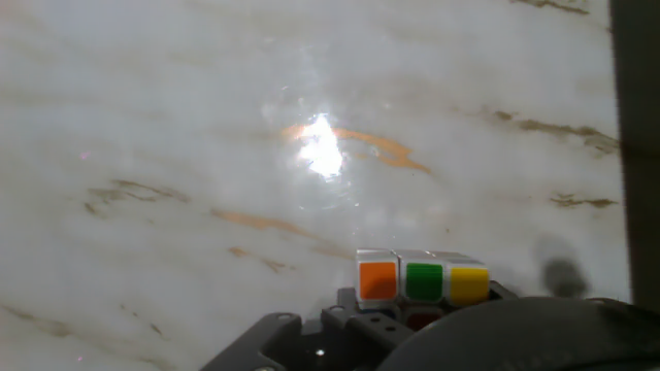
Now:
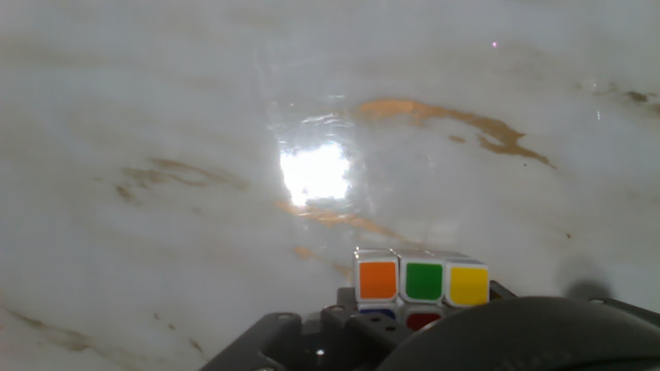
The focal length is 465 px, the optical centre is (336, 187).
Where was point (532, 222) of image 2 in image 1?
[424, 224]
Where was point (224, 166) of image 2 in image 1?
[173, 184]
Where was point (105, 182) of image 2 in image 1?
[75, 200]
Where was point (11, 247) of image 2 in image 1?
[1, 255]
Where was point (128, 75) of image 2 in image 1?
[89, 109]
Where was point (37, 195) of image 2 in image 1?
[19, 212]
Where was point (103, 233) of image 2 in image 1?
[76, 242]
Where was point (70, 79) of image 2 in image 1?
[41, 113]
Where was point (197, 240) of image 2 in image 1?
[153, 246]
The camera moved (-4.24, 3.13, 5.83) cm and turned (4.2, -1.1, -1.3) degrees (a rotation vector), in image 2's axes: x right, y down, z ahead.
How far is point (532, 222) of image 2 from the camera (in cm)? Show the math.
Same point in image 1: (424, 224)
Lens distortion: small
Corrected for the turn = (424, 224) rotated by (-4.2, 1.1, 1.3) degrees = (433, 261)
Shift in x = 433 - 532 = -99 px
Pixels from centre = 433 - 336 = 97 px
Depth = (focal length * move right - pixels from centre * move ahead) / shift = (465 * (-4.24) - 97 * 5.83) / (-99) = (-1971.6 - 565.51) / (-99) = -2537.11 / (-99) = 25.6 cm
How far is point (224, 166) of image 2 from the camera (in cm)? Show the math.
Same point in image 1: (173, 184)
Lens distortion: small
Corrected for the turn = (173, 184) rotated by (-4.2, 1.1, 1.3) degrees = (182, 214)
Shift in y = 214 - 166 = 48 px
Pixels from centre = 214 - 187 = 27 px
Depth = (focal length * move down - pixels from centre * move ahead) / shift = (465 * 3.13 - 27 * 5.83) / 48 = (1455.45 - 157.41) / 48 = 1298.04 / 48 = 27.0 cm
